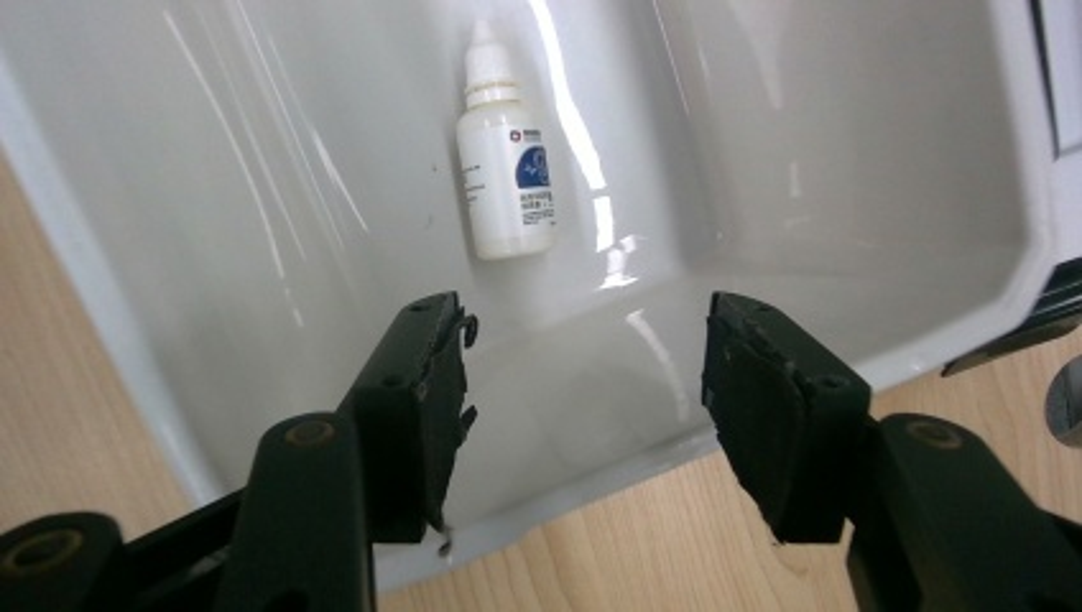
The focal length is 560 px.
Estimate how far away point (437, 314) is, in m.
0.09
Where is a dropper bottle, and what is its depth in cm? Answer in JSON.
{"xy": [509, 159], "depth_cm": 20.2}
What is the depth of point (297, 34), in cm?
20.2
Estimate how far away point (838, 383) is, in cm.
7.3
